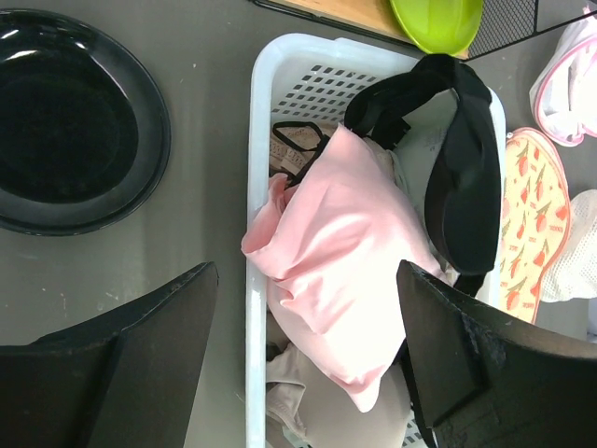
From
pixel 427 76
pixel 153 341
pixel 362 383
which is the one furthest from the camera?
pixel 427 76

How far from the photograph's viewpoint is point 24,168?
0.823ft

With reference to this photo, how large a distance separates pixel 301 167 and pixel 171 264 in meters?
0.137

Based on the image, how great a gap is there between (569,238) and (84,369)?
0.645m

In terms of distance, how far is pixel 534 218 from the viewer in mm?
512

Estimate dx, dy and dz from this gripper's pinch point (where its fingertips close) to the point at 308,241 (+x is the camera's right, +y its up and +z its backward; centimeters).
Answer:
(0.2, 0.9, -6.9)

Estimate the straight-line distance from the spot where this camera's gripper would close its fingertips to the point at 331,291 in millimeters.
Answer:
73

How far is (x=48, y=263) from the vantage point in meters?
0.265

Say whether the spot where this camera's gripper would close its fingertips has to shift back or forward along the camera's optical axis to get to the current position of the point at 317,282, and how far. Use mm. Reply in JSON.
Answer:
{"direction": "forward", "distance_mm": 66}

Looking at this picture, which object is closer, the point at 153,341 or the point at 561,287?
the point at 153,341

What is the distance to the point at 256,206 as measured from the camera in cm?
22.7

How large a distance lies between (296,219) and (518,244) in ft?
1.294

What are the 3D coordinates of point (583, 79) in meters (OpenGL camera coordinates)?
(0.444, 0.230, -0.572)

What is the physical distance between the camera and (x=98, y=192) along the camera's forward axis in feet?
0.882

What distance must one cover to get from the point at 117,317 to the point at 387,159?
28.4 centimetres

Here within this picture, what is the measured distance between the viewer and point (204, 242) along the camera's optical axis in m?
0.320

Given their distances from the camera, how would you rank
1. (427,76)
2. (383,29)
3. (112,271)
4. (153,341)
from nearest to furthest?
(153,341), (427,76), (112,271), (383,29)

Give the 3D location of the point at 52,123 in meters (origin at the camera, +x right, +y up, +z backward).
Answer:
(-0.179, 0.072, -0.257)

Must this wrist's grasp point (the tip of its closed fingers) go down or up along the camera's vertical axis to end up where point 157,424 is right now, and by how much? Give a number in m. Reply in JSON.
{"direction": "down", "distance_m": 0.031}

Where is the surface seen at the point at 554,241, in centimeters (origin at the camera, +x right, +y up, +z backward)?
(37.7, -2.5, -54.0)

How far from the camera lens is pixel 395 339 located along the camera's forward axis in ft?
0.793

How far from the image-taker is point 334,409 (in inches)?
11.59

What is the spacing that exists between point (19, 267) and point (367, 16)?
1.260 ft

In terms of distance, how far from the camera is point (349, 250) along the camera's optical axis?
0.727 ft

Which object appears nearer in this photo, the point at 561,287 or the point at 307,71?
the point at 307,71

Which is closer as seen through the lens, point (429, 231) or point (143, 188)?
point (429, 231)

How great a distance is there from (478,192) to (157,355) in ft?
0.741
